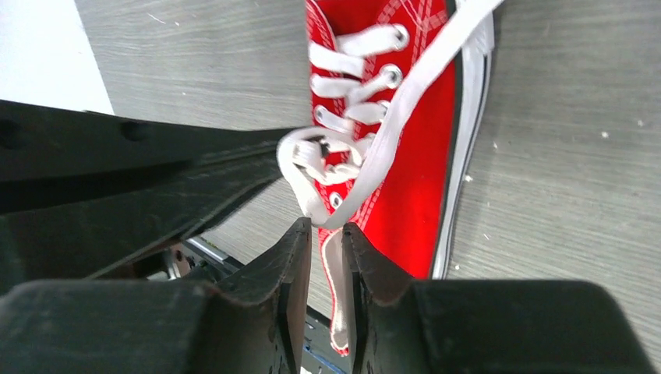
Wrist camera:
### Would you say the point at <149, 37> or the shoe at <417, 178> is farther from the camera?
the point at <149, 37>

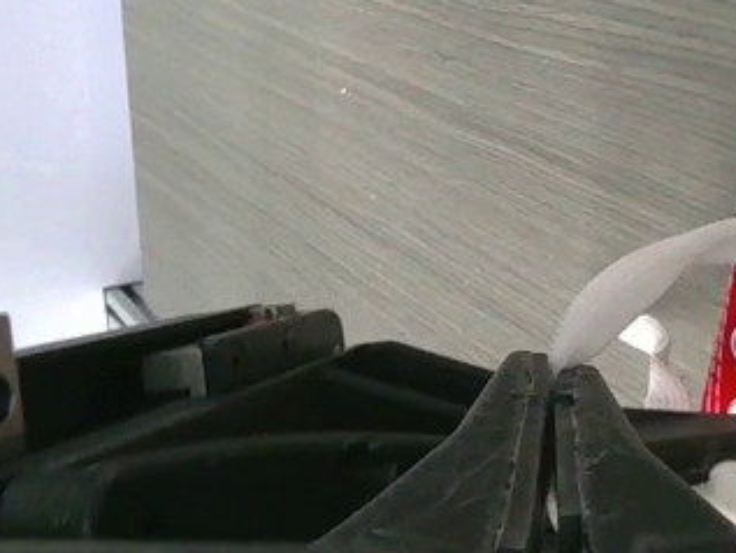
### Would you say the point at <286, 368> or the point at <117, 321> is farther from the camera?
the point at <117, 321>

